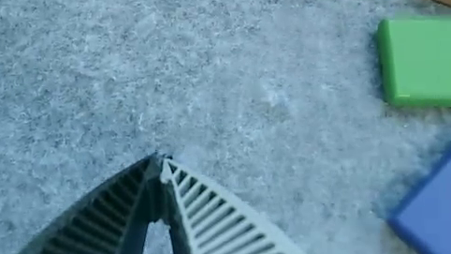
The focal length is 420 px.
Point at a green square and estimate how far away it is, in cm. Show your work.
Location: (433, 60)
Edge pixels: (430, 16), (430, 106)
Size in the image = 106 - 16 = 90 px
Actual size ≈ 3.5 cm
Depth = focal length * actual size / size in the image = 420 * 3.5 / 90 = 16.3 cm
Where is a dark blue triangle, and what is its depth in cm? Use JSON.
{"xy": [448, 213], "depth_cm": 13.7}
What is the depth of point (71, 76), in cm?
17.4
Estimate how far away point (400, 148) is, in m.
0.15
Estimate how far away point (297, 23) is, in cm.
17.4
